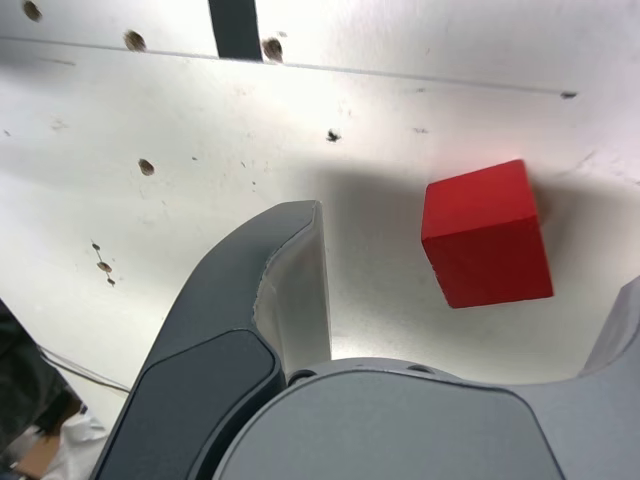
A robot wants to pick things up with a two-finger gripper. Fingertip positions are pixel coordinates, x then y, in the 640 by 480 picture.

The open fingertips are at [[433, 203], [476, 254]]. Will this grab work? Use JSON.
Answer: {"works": false, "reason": "too_narrow"}

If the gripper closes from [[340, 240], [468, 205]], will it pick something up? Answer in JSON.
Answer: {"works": false, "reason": "finger_hits_object"}

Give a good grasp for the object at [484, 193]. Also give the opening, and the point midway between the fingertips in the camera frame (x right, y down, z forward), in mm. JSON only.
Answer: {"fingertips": [[413, 233], [568, 201]], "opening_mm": 61, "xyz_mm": [69, -9, 160]}

